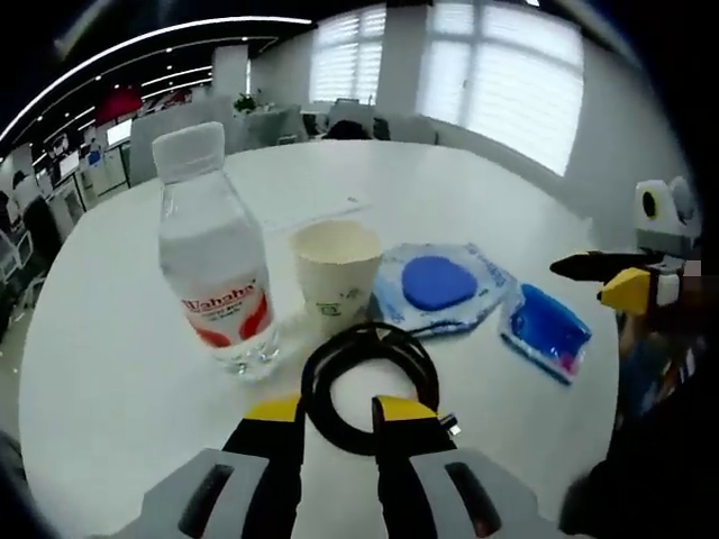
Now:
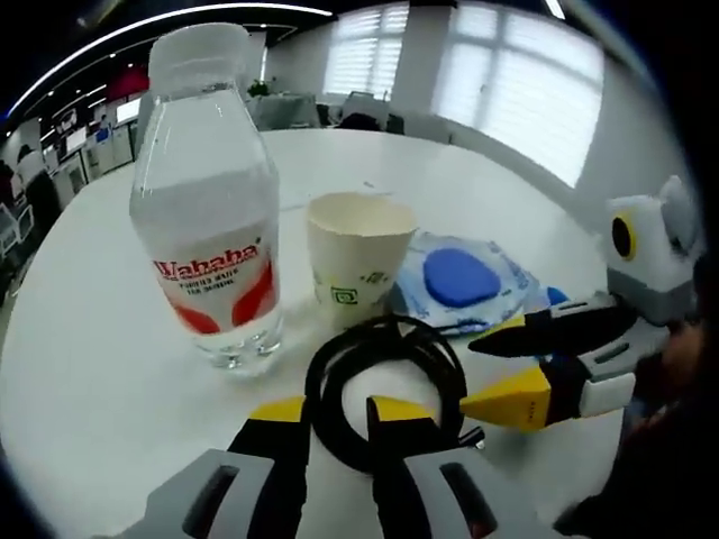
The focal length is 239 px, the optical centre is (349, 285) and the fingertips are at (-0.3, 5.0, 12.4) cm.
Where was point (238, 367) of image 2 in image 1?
[247, 372]
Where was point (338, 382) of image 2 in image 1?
[327, 381]
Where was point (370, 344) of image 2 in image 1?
[352, 347]
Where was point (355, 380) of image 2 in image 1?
[342, 378]
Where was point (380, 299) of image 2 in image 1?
[359, 309]
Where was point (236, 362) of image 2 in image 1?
[245, 367]
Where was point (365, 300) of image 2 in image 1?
[347, 311]
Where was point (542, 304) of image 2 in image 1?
[518, 301]
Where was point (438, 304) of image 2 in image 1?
[414, 309]
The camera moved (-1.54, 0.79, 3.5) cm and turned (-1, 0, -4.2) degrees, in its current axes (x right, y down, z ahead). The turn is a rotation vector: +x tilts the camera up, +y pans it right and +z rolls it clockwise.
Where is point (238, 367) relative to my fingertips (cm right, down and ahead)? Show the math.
Match in image 1: (247, 372)
Lens distortion: too large to triangulate
Depth by eye ≈ 14.0 cm
Right of the camera ≈ -7.4 cm
Down from the camera ≈ 5.5 cm
Offset = (right, down, depth) − fingertips = (-7.4, 5.5, 14.0) − (-0.3, 5.0, 12.4) = (-7.1, 0.5, 1.6) cm
Between the fingers? no
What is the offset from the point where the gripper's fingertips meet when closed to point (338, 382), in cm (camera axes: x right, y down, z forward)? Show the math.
Match in image 1: (327, 381)
Lens distortion: small
With the camera's turn undone = (327, 381) rotated by (1, 0, 4.2) degrees = (320, 374)
Parallax in x = 320 − 338 = -18 px
Pixels from centre = 320 − 349 = -29 px
Depth = (focal length × move right − pixels from centre × move ahead) / parallax = (239 × (-1.54) − (-29) × 3.5) / (-18) = (-368.06 − (-101.5)) / (-18) = -266.56 / (-18) = 14.8 cm
Right of the camera ≈ -0.7 cm
Down from the camera ≈ 6.4 cm
Offset = (right, down, depth) − fingertips = (-0.7, 6.4, 14.8) − (-0.3, 5.0, 12.4) = (-0.4, 1.4, 2.4) cm
Between the fingers? no
